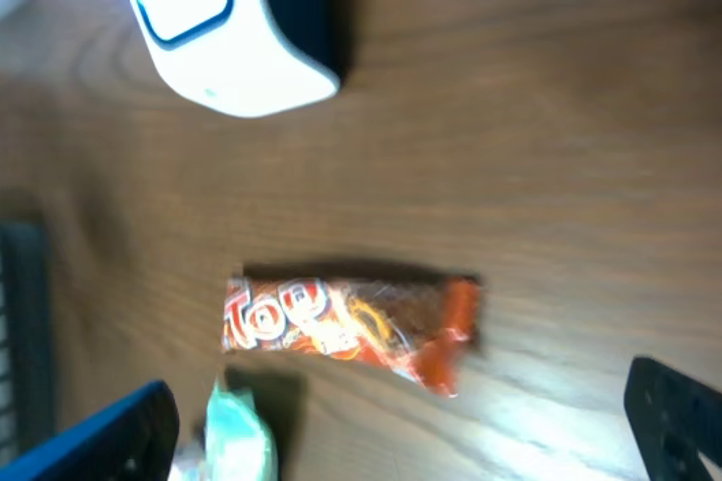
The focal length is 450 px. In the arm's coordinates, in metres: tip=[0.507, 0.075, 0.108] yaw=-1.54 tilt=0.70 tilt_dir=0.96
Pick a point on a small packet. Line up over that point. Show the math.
Small packet: pixel (397, 327)
Where the gripper would land: (541, 319)
Gap right in the picture ~ -0.059 m
Gap up in the picture ~ -0.006 m
Picture right, in the arm's axes = (cos(yaw), sin(yaw)) = (cos(-1.54), sin(-1.54)) = (0.031, -1.000)
Picture up, in the arm's axes = (-sin(yaw), cos(yaw)) = (1.000, 0.031)
Move = gap right * picture right + gap up * picture up = -0.059 * (0.031, -1.000) + (-0.006) * (1.000, 0.031) = (-0.008, 0.059) m
Goal = tip + move = (0.507, 0.075) + (-0.008, 0.059) = (0.499, 0.134) m
Distance to move = sqrt((-0.008)**2 + 0.059**2) = 0.060 m
Lined up before the move (within 0.02 m)? 0.060 >= 0.02, so no
